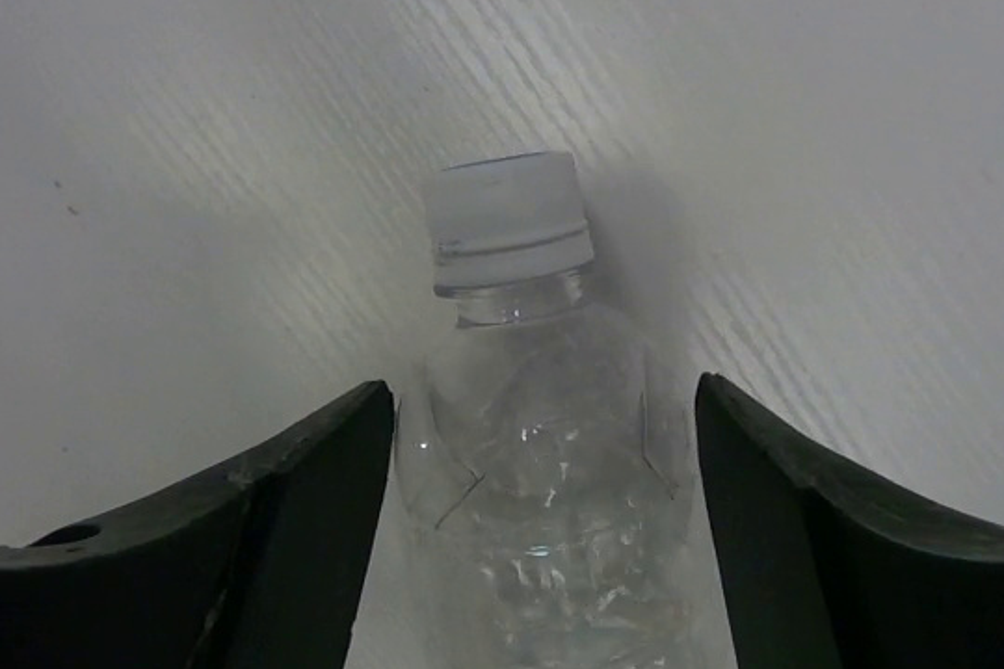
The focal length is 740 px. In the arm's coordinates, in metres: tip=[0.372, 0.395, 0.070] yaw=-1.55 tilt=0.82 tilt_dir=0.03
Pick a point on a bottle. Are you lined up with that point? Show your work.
Bottle: at (547, 469)
Going straight down, the gripper lands at: (549, 367)
Offset right in the image: about -0.001 m
Offset up in the image: about -0.025 m
Image right, in the arm's axes = (cos(yaw), sin(yaw)) = (cos(-1.55), sin(-1.55)) = (0.021, -1.000)
Image up, in the arm's axes = (-sin(yaw), cos(yaw)) = (1.000, 0.021)
Move = offset right * image right + offset up * image up = -0.001 * (0.021, -1.000) + (-0.025) * (1.000, 0.021) = (-0.025, 0.000) m
Goal = tip + move = (0.372, 0.395) + (-0.025, 0.000) = (0.347, 0.395) m
Length of the move = sqrt((-0.025)^2 + 0.000^2) = 0.025 m
Lined up (within 0.02 m)? 0.025 >= 0.02, so no
